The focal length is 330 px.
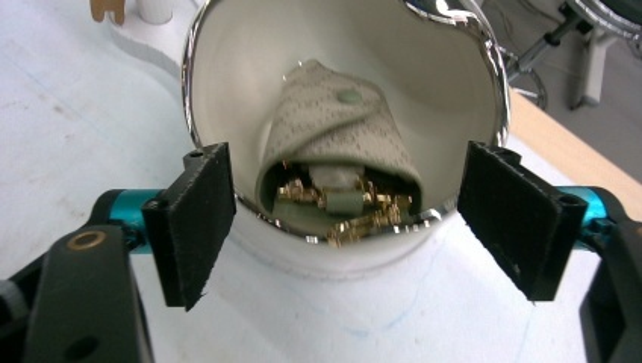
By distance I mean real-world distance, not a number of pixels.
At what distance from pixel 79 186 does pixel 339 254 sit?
143 mm

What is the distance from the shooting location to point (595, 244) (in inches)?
3.00

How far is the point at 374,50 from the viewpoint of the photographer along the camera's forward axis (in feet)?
0.527

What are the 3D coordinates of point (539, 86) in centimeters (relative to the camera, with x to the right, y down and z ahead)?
(74.3, -31.9, 110.6)

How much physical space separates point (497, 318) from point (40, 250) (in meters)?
0.253

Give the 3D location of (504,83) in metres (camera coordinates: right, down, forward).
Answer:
(0.070, -0.037, 0.124)

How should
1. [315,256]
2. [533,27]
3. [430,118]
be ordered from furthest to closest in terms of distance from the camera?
1. [533,27]
2. [315,256]
3. [430,118]

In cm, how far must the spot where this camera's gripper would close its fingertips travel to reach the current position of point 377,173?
1.7

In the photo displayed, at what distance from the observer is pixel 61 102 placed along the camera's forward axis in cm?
18.8

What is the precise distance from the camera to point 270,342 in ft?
0.544

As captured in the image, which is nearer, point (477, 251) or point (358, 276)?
point (358, 276)

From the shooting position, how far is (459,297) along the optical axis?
0.201 metres

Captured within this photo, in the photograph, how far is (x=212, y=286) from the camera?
16.9 centimetres

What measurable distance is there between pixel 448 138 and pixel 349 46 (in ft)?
0.226

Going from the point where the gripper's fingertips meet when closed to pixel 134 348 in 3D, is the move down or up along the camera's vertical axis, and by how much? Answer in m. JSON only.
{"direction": "down", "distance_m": 0.017}

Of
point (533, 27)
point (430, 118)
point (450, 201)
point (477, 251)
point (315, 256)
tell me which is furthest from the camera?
point (533, 27)

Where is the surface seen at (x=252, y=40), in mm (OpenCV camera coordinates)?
(-32, -66, 153)

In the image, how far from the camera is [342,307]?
0.181m

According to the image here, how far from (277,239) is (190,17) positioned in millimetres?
160

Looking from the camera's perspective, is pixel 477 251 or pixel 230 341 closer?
pixel 230 341

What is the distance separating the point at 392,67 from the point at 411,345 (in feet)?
0.491

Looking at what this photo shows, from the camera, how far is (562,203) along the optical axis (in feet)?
0.234

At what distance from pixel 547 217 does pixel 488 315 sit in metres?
0.156

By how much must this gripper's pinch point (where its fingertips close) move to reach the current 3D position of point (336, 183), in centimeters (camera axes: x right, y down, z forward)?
(-0.3, -0.6, 0.3)

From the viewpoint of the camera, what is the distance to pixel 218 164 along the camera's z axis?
97 millimetres

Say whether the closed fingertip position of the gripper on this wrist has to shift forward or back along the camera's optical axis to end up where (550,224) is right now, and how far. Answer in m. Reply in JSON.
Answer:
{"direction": "back", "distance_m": 0.040}

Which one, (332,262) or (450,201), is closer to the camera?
(450,201)
